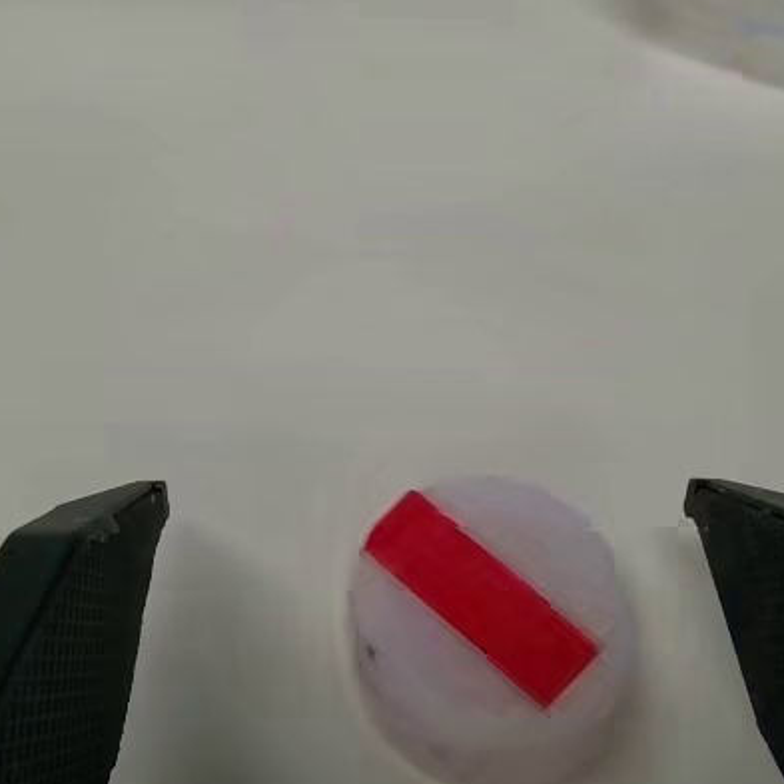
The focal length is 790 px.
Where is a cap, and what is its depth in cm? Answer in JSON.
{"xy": [485, 633], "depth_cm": 9.0}
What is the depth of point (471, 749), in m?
0.092
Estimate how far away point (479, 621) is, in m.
0.091
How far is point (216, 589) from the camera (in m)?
0.109
